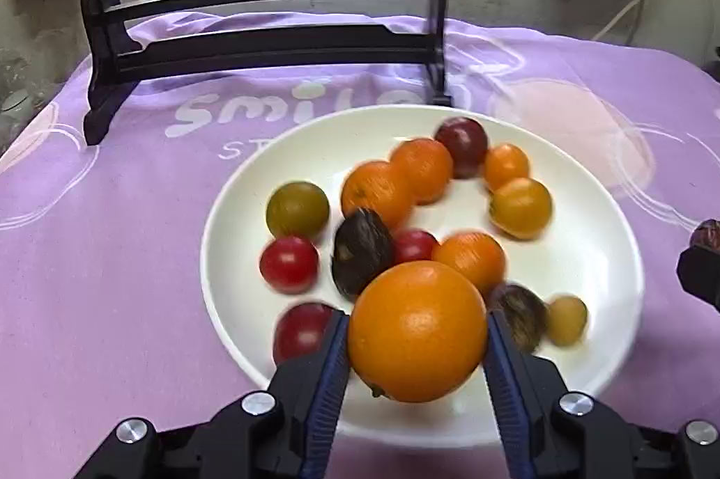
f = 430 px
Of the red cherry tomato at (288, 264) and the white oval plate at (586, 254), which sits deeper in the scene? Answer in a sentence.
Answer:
For the red cherry tomato at (288, 264) versus the white oval plate at (586, 254), the deeper object is the white oval plate.
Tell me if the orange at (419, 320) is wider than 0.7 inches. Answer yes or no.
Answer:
yes
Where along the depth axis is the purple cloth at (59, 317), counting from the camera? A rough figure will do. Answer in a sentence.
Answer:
The estimated depth of the purple cloth at (59, 317) from the camera is 8 inches.
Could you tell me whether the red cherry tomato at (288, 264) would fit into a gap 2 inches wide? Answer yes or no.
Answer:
yes
